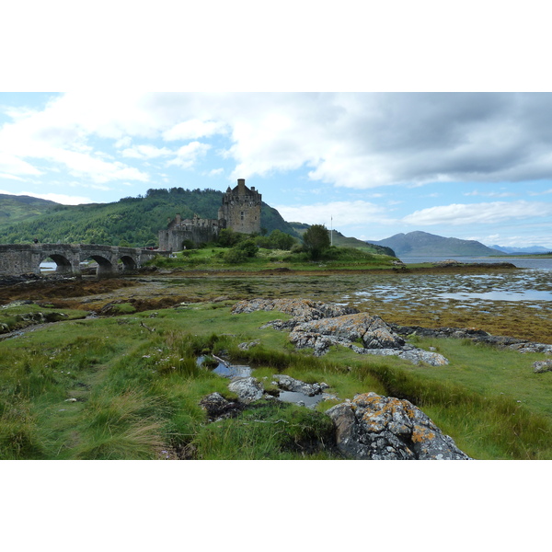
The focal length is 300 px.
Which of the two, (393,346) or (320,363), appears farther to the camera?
(393,346)

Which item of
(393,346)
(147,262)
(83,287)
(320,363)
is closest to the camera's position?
(320,363)

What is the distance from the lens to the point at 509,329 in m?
14.9

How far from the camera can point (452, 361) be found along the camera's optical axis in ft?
31.7

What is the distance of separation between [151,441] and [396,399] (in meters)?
4.23

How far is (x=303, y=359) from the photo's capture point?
31.6 ft

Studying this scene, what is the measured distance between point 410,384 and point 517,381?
2.85 meters

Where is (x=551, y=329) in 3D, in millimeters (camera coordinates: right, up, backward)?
(13373, -2612, -14773)

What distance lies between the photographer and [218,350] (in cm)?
1139

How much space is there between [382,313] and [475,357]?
378 inches

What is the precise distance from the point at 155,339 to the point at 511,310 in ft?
72.7

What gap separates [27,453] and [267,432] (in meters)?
3.56

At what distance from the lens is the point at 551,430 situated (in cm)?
549

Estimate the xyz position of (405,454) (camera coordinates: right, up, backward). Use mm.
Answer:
(2045, -2831, -4816)

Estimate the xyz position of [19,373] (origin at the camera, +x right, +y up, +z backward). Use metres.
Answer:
(-6.13, -2.32, -7.29)

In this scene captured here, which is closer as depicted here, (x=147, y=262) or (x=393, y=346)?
(x=393, y=346)

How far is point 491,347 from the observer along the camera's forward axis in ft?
36.5

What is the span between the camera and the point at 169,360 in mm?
9156

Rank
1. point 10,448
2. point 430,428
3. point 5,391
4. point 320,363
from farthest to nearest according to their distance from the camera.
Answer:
point 320,363 > point 5,391 > point 430,428 > point 10,448

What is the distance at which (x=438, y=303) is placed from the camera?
24.0m

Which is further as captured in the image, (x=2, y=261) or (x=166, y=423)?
(x=2, y=261)

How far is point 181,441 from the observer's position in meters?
4.97

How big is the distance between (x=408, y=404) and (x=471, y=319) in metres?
14.8
